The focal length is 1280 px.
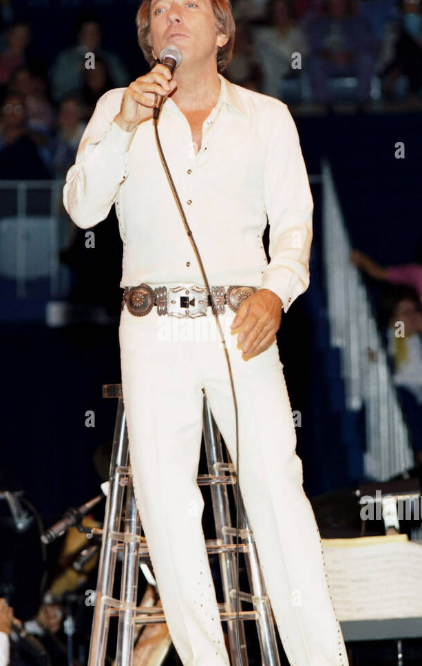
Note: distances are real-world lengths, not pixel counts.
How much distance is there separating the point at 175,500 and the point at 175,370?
324 mm

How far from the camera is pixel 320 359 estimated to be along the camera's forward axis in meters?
8.89

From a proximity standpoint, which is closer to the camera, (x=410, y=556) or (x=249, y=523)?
(x=249, y=523)

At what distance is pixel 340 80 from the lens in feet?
36.9

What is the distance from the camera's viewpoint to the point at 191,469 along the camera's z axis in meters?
3.21

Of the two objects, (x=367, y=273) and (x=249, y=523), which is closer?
(x=249, y=523)

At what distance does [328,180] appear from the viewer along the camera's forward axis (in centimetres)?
869

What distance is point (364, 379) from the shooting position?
27.4 ft

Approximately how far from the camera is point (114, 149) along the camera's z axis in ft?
10.2

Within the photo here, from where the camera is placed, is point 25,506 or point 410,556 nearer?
point 410,556

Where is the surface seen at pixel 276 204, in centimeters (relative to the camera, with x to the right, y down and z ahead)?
(17, -33, 331)

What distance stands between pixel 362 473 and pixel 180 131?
5197mm

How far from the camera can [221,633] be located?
326 centimetres

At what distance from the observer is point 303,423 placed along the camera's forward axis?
8.73 m

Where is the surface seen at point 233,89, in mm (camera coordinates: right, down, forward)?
(60, -643, 3415)

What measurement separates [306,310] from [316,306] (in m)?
0.13

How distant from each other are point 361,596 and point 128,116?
230cm

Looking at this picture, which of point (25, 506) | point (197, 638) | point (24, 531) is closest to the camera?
point (197, 638)

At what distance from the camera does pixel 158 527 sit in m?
3.17

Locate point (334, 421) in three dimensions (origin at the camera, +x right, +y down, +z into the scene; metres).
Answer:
(0.84, 0.60, 8.66)

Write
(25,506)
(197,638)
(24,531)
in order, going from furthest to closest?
(25,506), (24,531), (197,638)

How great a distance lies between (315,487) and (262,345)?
5405 mm

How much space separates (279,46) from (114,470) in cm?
774
